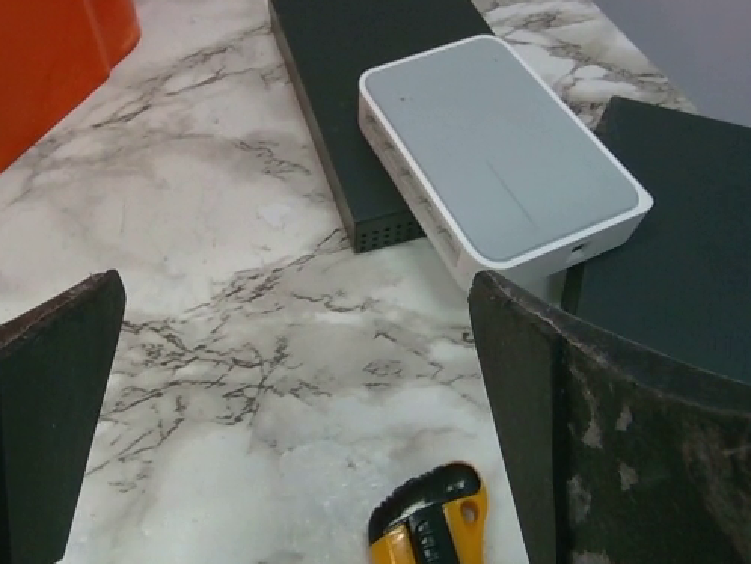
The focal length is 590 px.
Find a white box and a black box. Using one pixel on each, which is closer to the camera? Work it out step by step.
White box: pixel (493, 156), depth ≈ 21.6 cm
Black box: pixel (373, 39), depth ≈ 28.9 cm
Depths: 21.6 < 28.9
Closer to the camera: white box
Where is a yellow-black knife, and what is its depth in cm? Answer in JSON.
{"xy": [430, 531], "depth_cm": 17.3}
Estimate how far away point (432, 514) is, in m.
0.176
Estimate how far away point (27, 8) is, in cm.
25.5
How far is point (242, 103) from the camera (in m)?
0.304
